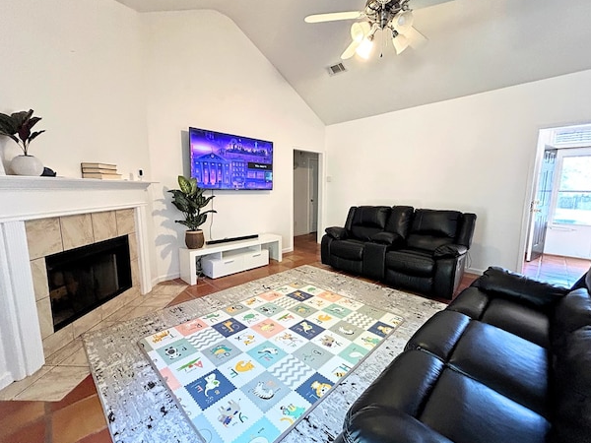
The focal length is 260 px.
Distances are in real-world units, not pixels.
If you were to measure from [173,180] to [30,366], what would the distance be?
7.34ft

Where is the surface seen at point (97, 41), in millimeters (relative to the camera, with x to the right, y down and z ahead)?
(-1894, -1716, 2458)

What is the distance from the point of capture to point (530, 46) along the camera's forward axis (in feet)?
9.07

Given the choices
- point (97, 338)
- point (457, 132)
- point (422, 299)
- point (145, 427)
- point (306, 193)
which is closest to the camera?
point (145, 427)

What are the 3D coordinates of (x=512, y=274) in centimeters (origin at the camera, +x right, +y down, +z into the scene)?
(167, 40, 195)

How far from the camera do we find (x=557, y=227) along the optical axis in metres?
4.81

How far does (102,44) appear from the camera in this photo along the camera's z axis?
8.22 feet

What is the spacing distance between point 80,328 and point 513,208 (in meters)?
5.04

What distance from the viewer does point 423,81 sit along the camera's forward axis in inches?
142

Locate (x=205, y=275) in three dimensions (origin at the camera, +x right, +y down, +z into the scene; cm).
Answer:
(-126, 75, 360)

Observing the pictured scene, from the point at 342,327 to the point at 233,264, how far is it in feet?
6.33

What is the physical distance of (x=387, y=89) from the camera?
13.0ft

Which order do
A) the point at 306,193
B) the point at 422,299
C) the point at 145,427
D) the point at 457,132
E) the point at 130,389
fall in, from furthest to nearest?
1. the point at 306,193
2. the point at 457,132
3. the point at 422,299
4. the point at 130,389
5. the point at 145,427

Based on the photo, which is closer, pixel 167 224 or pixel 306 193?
pixel 167 224

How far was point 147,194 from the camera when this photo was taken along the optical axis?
3.09 metres

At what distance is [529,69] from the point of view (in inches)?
118

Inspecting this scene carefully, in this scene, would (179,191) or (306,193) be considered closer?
(179,191)

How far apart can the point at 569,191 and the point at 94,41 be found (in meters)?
7.41

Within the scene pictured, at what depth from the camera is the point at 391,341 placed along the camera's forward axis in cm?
211

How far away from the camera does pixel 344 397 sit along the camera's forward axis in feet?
5.08

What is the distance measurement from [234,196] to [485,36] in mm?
3669

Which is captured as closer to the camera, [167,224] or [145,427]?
[145,427]

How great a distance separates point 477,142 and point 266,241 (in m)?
3.39
